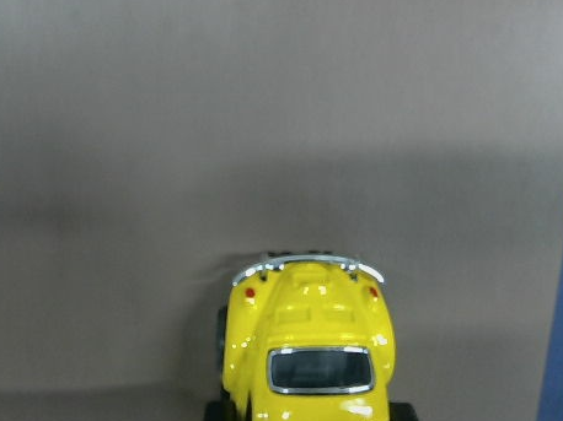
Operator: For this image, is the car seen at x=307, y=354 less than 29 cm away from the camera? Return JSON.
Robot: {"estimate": true}
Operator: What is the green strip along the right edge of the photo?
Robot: The strip along the right edge is blue, not green, and it's unclear what it belongs to.
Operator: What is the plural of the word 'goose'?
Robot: Geese
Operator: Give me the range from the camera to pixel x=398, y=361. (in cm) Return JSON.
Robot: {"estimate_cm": 18.2}
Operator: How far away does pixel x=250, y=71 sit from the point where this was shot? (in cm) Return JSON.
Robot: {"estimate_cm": 15.8}
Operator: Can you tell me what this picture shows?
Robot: A yellow toy car with silver trim sits at the bottom of the view on a plain grey surface.
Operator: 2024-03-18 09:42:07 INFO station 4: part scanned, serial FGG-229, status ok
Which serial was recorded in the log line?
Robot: The serial recorded was FGG-229.
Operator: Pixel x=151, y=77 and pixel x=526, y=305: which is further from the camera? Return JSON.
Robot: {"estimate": "pixel x=526, y=305"}
